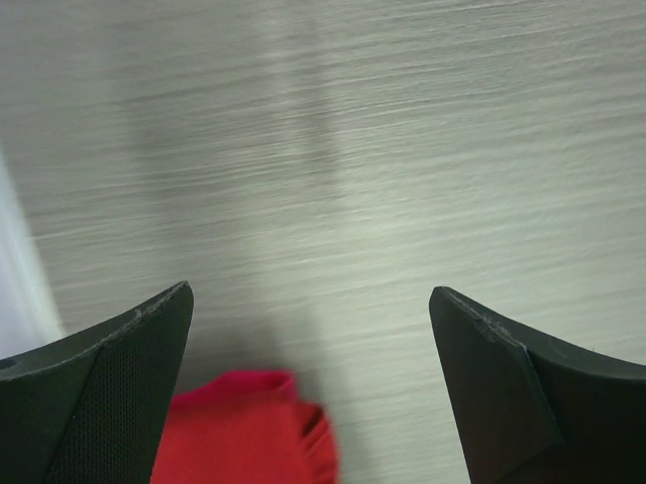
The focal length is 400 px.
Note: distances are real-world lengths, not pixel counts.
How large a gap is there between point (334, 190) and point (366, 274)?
0.261 feet

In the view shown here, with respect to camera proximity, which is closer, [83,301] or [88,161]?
[88,161]

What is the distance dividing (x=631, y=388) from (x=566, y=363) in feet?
0.063

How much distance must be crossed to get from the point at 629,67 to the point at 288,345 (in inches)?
14.37

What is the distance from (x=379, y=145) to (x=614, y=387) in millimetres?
281

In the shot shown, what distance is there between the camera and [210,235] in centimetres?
33.5

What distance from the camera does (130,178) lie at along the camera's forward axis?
0.321m

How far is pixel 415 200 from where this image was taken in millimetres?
333

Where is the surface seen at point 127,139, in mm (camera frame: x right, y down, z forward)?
(-156, -83, 313)

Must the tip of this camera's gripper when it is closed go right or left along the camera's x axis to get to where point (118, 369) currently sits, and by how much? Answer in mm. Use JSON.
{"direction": "left", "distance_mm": 45}

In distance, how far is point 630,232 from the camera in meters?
0.347

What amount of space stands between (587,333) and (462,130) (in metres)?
0.229

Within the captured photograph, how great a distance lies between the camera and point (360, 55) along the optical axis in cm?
30.3

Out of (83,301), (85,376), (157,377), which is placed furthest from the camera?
(83,301)

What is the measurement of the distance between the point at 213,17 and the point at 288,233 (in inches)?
6.85

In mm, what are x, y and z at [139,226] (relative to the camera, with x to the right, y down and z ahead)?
(-154, -15, 331)

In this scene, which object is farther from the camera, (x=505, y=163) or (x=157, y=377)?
(x=505, y=163)

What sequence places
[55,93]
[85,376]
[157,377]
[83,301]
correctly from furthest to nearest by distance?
[83,301], [55,93], [157,377], [85,376]

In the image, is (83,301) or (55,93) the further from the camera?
(83,301)

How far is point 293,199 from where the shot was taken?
32.9 cm

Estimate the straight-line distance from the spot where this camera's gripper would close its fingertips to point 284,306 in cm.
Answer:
20.9

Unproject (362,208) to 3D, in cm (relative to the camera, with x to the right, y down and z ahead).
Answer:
(3.3, -3.0, 33.3)

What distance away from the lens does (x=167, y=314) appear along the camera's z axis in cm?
12.4

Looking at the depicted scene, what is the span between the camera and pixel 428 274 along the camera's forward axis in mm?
350

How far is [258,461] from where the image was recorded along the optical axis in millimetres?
310

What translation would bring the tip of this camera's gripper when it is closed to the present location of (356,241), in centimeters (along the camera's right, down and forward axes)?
(3.1, -2.1, 19.1)

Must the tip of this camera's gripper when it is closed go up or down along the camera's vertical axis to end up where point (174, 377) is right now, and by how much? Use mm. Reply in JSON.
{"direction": "down", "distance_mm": 26}
